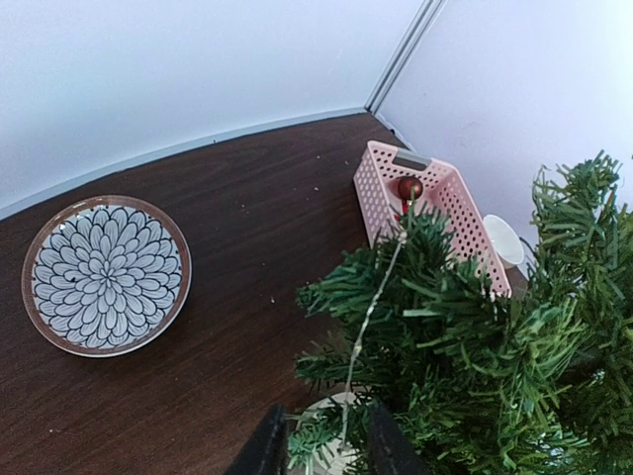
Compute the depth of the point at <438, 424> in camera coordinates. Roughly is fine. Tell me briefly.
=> 10 cm or so.
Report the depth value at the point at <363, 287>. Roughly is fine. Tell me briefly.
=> Somewhere near 16 cm.
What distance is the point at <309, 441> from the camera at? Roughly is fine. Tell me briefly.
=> Roughly 14 cm from the viewpoint.
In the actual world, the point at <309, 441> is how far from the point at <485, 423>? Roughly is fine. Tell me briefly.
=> About 8 cm, straight-line.
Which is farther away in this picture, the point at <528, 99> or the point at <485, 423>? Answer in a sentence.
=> I'd go with the point at <528, 99>.
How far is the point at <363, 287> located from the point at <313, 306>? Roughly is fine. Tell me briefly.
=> About 7 cm.
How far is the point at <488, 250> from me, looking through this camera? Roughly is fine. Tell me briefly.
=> Maybe 52 cm.
